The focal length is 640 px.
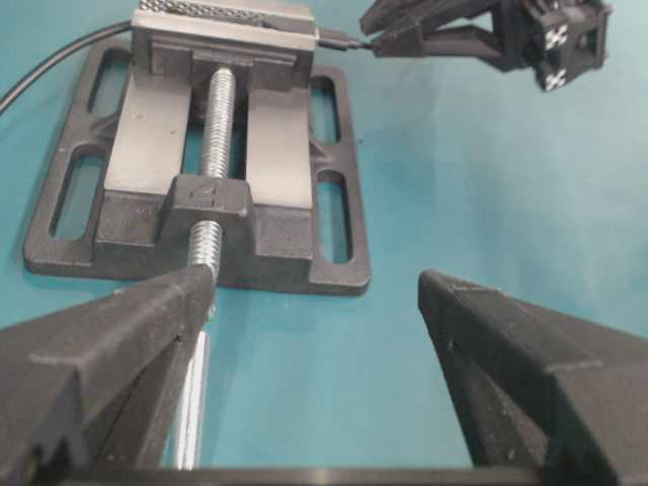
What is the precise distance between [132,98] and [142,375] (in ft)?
0.780

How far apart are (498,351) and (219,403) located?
0.182 metres

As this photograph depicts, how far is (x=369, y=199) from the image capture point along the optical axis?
37.3cm

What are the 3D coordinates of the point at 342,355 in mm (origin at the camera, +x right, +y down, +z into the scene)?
(14, 55, 302)

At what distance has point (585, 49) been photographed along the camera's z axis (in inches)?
13.42

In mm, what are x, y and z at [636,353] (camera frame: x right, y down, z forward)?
(49, 18, 98)

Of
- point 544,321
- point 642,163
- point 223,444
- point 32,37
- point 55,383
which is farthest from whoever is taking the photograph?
point 642,163

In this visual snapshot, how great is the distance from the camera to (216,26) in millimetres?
355

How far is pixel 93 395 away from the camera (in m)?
0.092

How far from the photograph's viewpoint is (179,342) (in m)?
0.141

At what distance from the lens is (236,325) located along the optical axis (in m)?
0.301

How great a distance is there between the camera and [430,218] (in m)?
0.373

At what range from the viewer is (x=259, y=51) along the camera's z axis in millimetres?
358

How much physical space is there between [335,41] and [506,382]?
329mm

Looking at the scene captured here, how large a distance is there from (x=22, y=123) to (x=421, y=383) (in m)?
0.257

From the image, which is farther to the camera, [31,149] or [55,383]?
[31,149]

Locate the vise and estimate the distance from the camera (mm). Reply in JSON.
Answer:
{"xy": [278, 132], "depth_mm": 350}

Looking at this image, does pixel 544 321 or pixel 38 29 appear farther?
pixel 38 29
